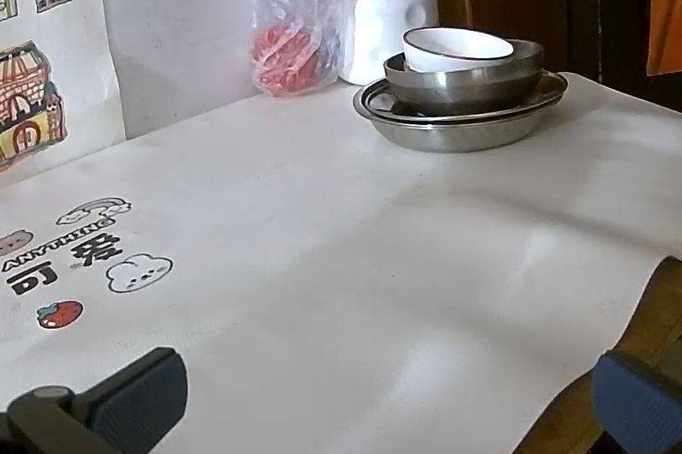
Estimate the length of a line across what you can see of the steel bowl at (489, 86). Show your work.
Actual size ≈ 11.2 cm
Opposite edges: (391, 89), (540, 72)
Apparent size = √((540 − 391)² + (89 − 72)²) = 150 px
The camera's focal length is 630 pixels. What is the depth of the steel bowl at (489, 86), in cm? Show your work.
Distance from the camera = focal length × actual size / apparent size = 630 × 11.2 / 150 = 47.0 cm
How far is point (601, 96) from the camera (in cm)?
53.9
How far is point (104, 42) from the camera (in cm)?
54.0
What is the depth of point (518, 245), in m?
0.329
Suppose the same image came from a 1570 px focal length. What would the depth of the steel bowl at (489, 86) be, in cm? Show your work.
Distance from the camera = focal length × actual size / apparent size = 1570 × 11.2 / 150 = 117.2 cm
